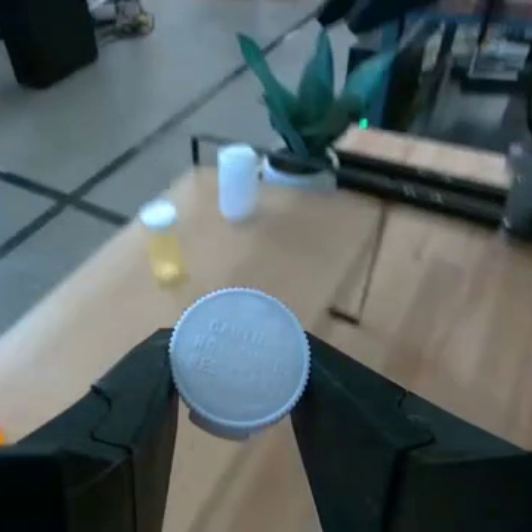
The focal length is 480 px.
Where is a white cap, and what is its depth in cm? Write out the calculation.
Pixel: (237, 359)
Opposite edges: (207, 294), (273, 424)
Size in pixels = sqrt((273 - 207)**2 + (424 - 294)**2) = 146 px
True size ~ 2.6 cm
Distance from the camera = focal length * true size / size in pixels = 480 * 2.6 / 146 = 8.5 cm
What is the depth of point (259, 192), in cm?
45.3
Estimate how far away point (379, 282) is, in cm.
56.4
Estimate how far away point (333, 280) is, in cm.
36.9
